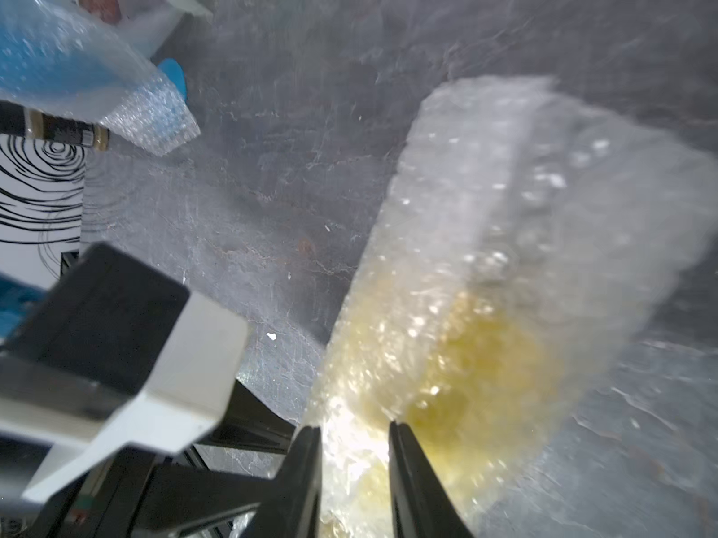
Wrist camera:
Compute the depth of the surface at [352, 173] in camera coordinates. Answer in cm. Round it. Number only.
20
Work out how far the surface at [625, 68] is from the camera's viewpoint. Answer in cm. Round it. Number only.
13
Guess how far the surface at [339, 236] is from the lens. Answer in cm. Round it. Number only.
21
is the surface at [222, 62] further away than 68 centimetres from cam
no
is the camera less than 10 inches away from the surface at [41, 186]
no
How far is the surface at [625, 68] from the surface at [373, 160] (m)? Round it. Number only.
0.12
